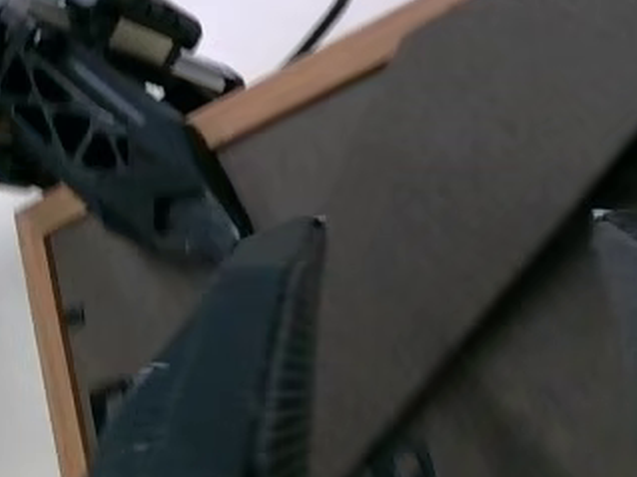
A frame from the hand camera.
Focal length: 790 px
Looking at the point at column 52, row 28 and the point at column 468, row 142, the camera sits closer to the point at column 468, row 142.
The depth of the fold-out stand at pixel column 456, row 166 is 14.1 cm.
Of the point at column 146, row 242 and the point at column 432, row 108, the lower depth value goes to the point at column 432, row 108.
Checking the point at column 368, row 146 against the point at column 568, row 456, the one with less depth is the point at column 568, row 456.
The point at column 498, row 98 lies at roughly 13.9 cm from the camera.
